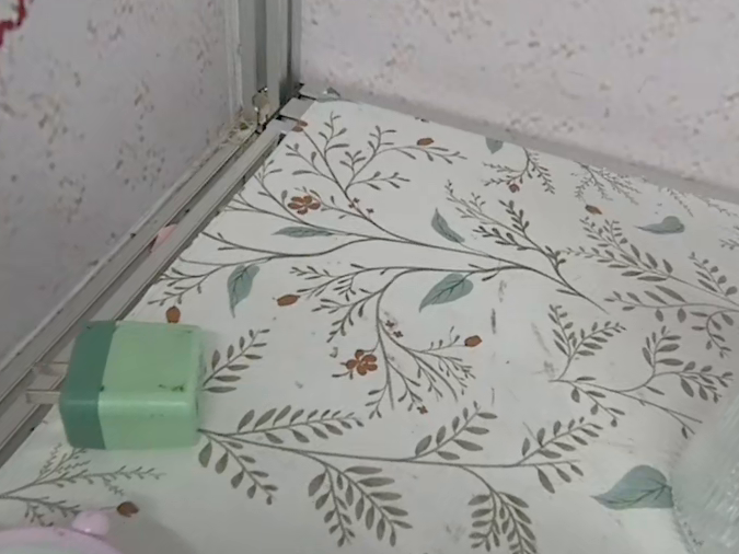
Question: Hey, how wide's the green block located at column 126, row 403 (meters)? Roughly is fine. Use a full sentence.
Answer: The real width of the green block located at column 126, row 403 is roughly 0.04 meters.

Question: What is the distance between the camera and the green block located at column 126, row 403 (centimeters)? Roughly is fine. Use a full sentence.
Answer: The z-distance from the camera to the green block located at column 126, row 403 is 25 centimeters.

